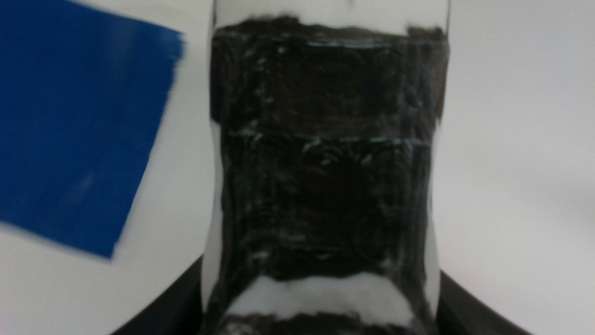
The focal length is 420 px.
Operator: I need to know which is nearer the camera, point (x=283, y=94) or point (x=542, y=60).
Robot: Point (x=283, y=94)
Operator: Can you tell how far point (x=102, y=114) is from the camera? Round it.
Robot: 8 in
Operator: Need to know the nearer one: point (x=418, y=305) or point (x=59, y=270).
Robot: Point (x=418, y=305)
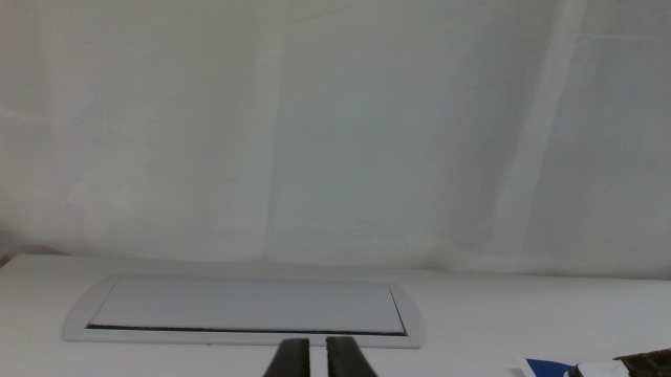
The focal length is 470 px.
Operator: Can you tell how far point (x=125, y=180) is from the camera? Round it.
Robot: 21 in
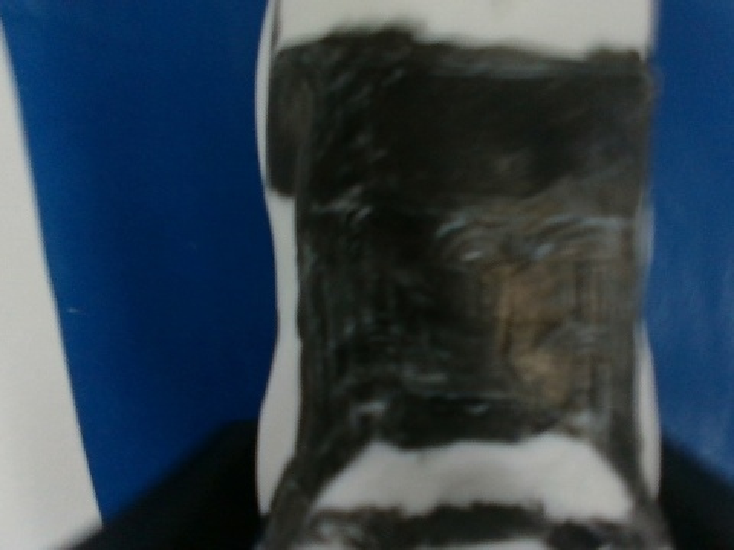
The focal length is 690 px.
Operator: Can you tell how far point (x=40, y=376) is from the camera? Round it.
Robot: 5 in
